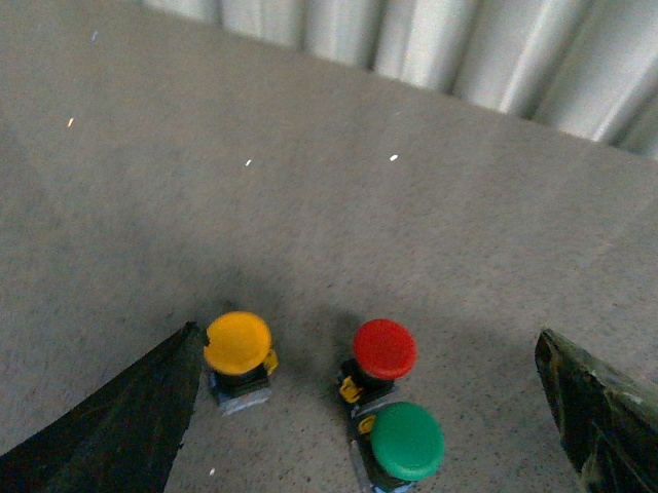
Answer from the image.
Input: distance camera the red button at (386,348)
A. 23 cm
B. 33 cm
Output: A
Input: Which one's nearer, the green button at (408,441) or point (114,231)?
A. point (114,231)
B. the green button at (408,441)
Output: B
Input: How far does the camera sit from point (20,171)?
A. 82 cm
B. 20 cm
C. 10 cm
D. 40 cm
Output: D
